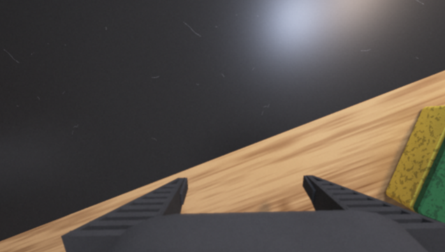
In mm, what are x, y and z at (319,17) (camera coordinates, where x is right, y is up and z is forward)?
(75, 83, 168)

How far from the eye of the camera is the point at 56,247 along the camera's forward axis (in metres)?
0.206

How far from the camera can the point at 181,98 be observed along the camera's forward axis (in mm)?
186

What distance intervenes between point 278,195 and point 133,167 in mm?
125

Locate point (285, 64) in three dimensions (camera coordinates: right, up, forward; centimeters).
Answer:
(5.0, 4.9, 17.3)

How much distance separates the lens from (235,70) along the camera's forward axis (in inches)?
7.04

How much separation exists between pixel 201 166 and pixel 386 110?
0.495 feet

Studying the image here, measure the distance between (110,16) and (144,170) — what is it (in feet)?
0.439

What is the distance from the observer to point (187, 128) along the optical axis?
18.6cm

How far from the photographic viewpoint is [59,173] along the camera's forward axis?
8.03 inches

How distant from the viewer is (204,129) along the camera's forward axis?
18.4 cm

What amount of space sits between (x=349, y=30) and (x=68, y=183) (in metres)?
0.269

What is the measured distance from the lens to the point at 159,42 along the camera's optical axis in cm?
18.7

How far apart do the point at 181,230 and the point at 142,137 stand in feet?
0.483

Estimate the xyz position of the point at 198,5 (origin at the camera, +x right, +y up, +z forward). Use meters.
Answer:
(-0.019, 0.098, 0.181)

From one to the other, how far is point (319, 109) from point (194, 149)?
0.105m

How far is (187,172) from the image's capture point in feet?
0.611

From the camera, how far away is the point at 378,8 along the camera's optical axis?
0.162 metres
